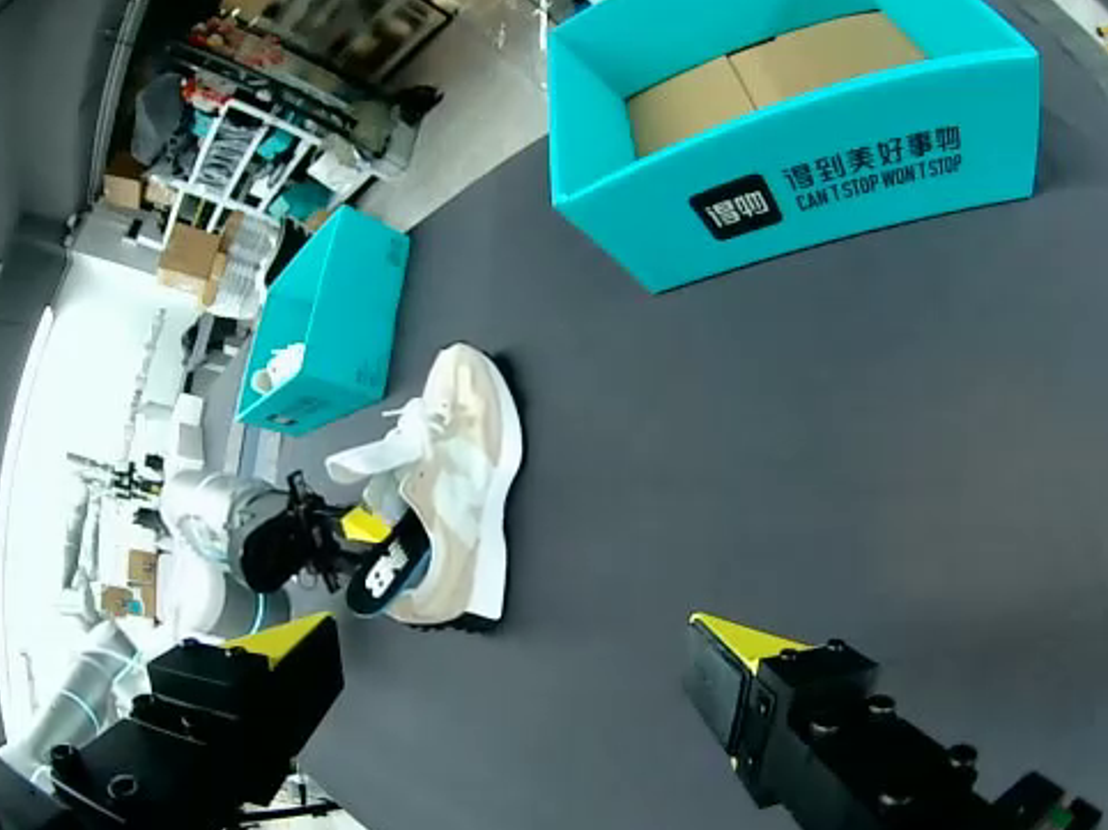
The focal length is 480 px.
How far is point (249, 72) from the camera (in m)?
2.091
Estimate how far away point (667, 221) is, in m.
0.304
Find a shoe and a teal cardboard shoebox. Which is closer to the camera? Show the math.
Shoe: at (449, 454), depth ≈ 43.6 cm
Teal cardboard shoebox: at (766, 132), depth ≈ 21.0 cm
Depths: 21.0 < 43.6
Answer: teal cardboard shoebox
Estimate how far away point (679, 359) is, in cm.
37.1
